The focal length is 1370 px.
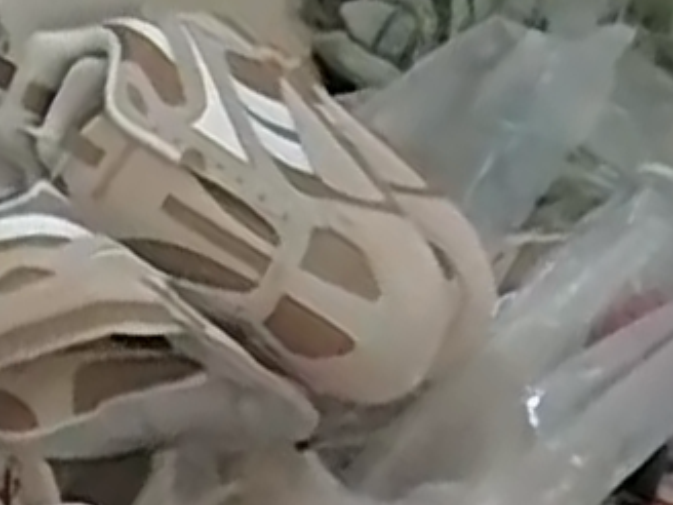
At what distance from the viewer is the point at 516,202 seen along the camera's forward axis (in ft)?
3.26

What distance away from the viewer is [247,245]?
27.68 inches

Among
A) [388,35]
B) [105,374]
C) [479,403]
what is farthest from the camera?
[388,35]

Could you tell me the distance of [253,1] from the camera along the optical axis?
153.1cm

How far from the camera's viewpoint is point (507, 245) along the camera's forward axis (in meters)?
0.93

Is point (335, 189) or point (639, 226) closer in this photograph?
point (335, 189)

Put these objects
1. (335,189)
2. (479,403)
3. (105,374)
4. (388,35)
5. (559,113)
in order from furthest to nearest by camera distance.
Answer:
(388,35) > (559,113) > (479,403) > (335,189) > (105,374)

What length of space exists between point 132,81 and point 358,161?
0.13 meters

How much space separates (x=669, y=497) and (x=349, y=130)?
0.29 meters

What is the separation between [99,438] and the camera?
762mm

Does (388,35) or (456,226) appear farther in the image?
(388,35)

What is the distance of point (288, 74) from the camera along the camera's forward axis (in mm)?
746

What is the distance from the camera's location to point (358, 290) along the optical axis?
0.71m

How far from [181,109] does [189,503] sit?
0.672 feet

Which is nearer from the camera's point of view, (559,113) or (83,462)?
(83,462)

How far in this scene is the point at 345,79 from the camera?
119.9 centimetres

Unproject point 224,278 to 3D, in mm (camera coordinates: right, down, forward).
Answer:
(-58, 13, 707)

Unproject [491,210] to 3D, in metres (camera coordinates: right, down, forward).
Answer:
(0.106, -0.029, 0.943)

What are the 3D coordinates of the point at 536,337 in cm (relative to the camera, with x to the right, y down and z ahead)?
(11.6, 4.9, 81.0)

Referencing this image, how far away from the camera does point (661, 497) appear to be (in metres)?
0.82

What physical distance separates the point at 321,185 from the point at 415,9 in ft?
1.72

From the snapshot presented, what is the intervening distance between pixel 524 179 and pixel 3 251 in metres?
0.50

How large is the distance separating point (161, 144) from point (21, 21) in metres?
0.18
